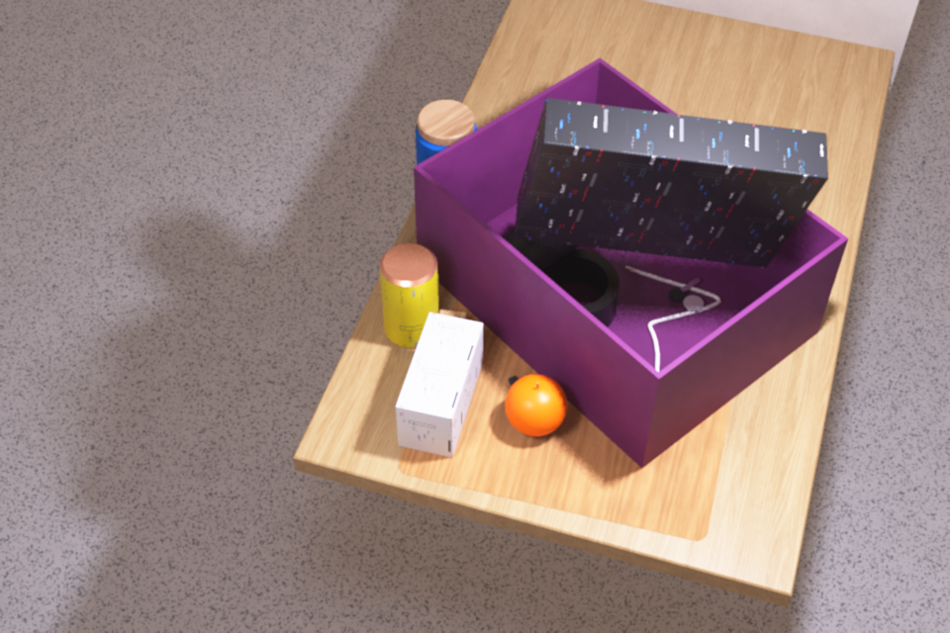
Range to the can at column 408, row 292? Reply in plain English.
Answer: The depth is 5.1 ft.
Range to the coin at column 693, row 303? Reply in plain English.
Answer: The depth is 5.5 ft.
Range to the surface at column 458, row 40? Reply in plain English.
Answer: The depth is 9.6 ft.
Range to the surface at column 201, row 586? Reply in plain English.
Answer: The depth is 7.0 ft.
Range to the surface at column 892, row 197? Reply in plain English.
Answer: The depth is 8.7 ft.
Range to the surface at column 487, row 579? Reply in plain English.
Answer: The depth is 7.0 ft.
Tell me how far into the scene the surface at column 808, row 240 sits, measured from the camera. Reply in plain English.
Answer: It's 5.2 ft away.
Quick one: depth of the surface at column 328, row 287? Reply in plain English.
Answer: About 8.2 ft.
